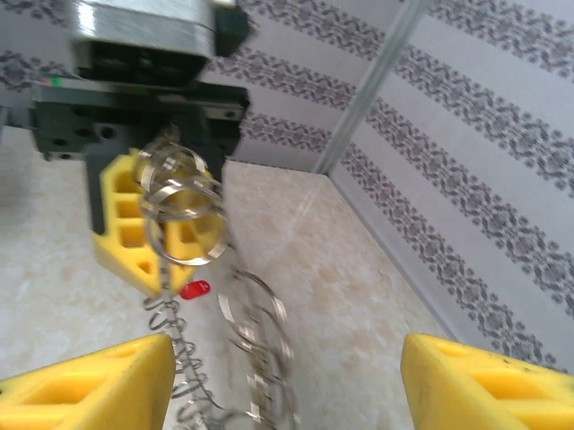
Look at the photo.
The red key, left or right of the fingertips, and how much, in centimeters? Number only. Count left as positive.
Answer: 12.7
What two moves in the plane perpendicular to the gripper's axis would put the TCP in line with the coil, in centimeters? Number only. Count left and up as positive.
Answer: 5.1, 2.5
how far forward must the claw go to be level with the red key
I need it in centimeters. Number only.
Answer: 33.5
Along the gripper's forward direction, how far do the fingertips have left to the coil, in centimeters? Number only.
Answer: 7.7
